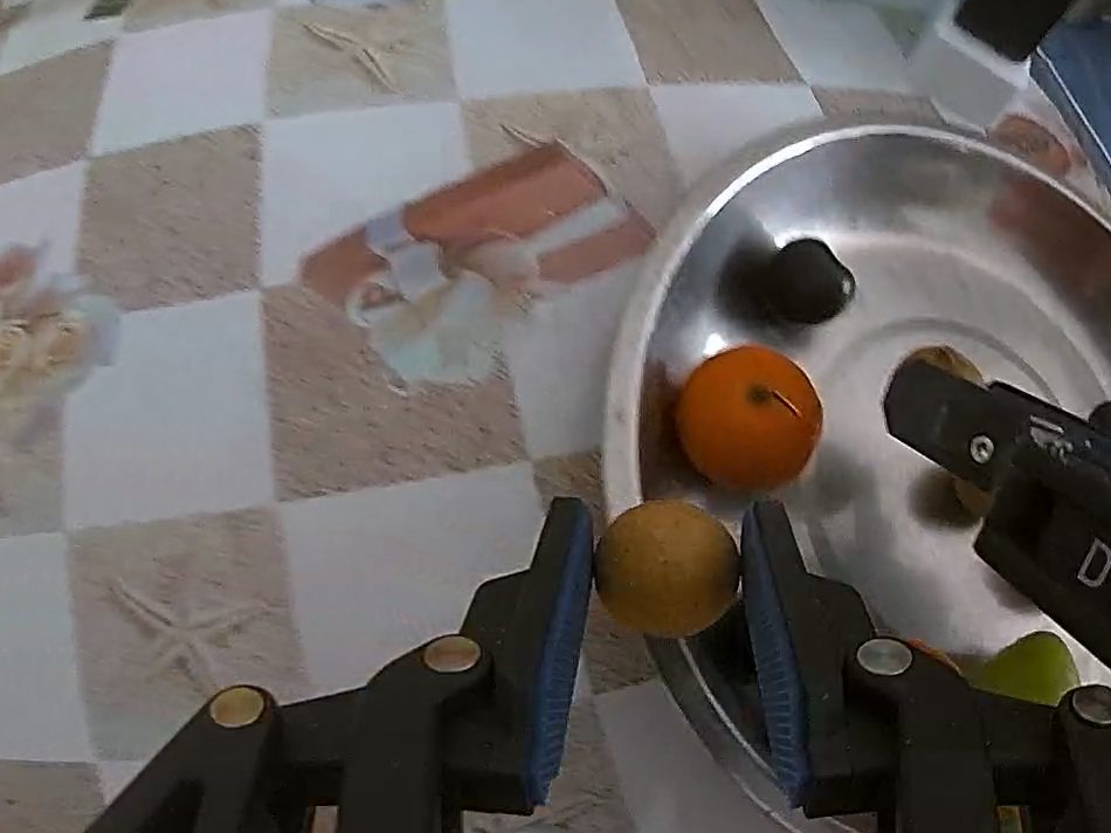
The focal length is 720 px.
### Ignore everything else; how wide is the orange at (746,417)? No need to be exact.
0.04 m

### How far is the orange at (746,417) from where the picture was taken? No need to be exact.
0.17 m

